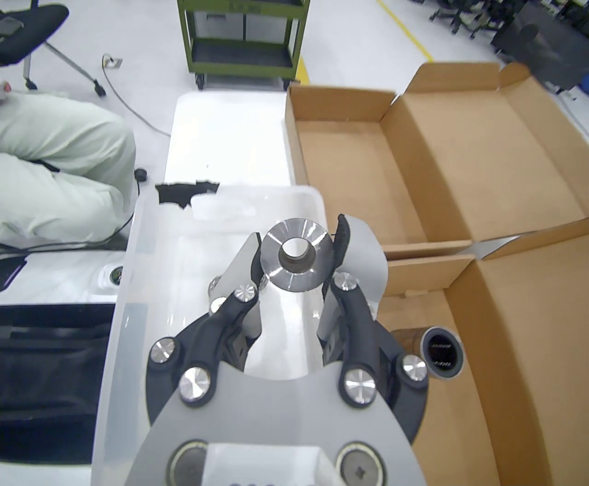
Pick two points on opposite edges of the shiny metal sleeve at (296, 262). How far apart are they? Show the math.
True size: about 3.8 cm
Endpoints: (296, 218), (296, 292)
Size in the image = 292 - 218 = 74 px
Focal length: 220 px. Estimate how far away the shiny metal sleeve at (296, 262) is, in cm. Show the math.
Distance from the camera = focal length * true size / size in the image = 220 * 3.8 / 74 = 11.3 cm
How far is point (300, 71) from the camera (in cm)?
150.7
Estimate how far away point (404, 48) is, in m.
1.94
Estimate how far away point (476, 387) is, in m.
0.26
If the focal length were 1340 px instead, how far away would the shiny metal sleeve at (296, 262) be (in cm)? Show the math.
Distance from the camera = focal length * true size / size in the image = 1340 * 3.8 / 74 = 68.8 cm
